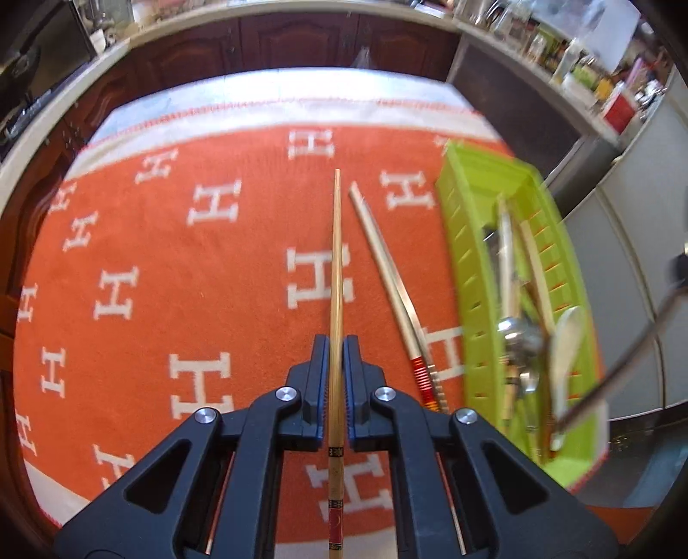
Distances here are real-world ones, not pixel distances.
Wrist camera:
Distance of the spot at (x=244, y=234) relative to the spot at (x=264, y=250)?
2.3 centimeters
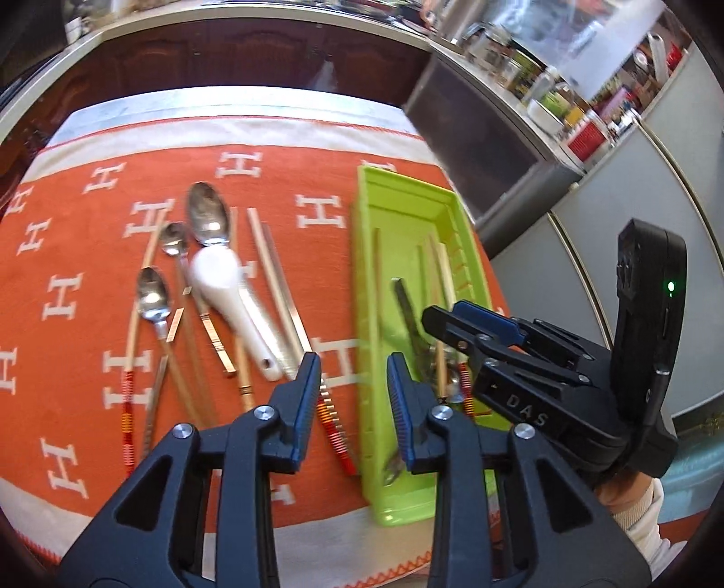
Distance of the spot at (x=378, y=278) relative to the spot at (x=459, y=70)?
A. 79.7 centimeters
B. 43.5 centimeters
A. 79.7 centimeters
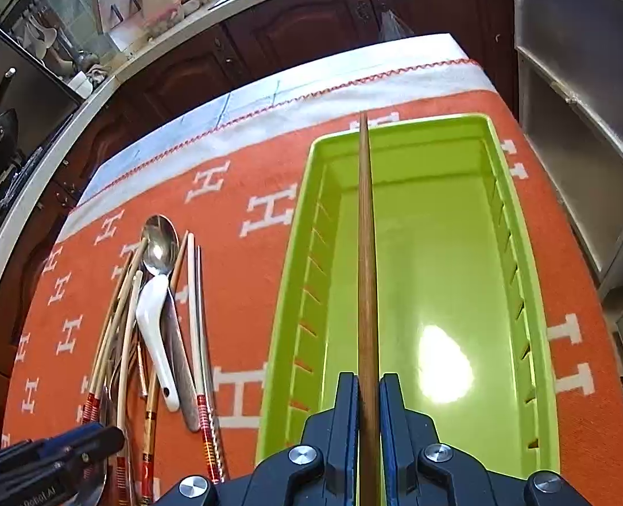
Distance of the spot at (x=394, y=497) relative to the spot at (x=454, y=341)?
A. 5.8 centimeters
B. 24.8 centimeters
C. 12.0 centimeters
C. 12.0 centimeters
